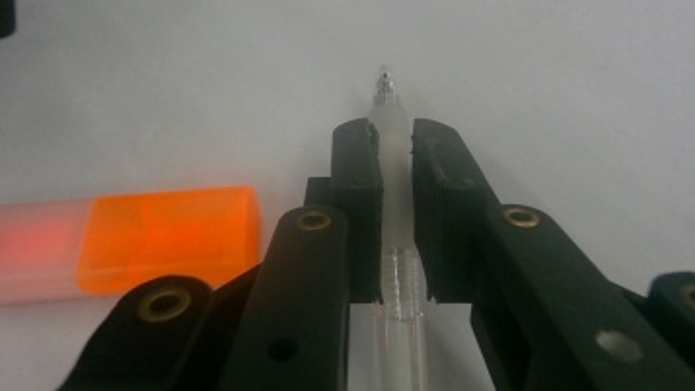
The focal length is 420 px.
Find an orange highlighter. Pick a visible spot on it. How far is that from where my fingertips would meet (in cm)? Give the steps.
Where the fingertips would meet: at (395, 184), depth ≈ 11.2 cm
Orange highlighter: at (76, 248), depth ≈ 10.0 cm
Ahead = object depth - fingertip depth = 10.0 - 11.2 = -1.2 cm
Right of the fingertips ≈ -7.6 cm
Down from the fingertips ≈ 1.5 cm
Straight-line distance = √(ahead² + right² + down²) = √((-1.2)² + (-7.6)² + 1.5²) = 7.8 cm
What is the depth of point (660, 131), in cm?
13.0
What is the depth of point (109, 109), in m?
0.140
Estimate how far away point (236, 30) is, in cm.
15.7
